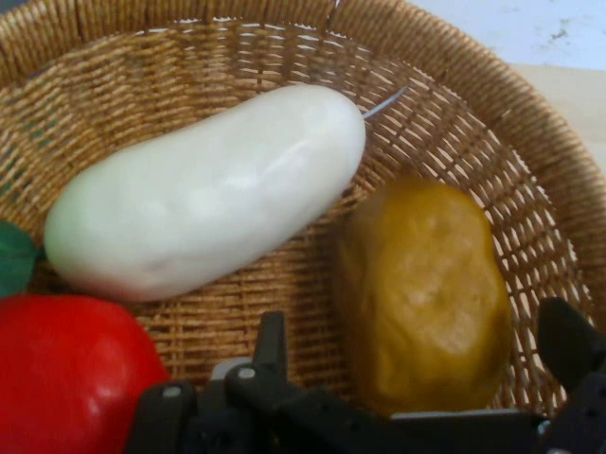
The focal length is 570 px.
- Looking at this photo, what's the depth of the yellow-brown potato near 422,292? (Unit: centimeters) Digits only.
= 19.3
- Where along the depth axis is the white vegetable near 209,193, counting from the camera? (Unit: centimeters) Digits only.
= 19.3
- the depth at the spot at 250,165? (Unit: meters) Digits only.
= 0.200
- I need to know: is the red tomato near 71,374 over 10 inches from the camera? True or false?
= False
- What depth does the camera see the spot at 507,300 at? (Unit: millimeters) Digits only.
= 204
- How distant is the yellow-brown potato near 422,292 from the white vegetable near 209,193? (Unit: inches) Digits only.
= 3.1
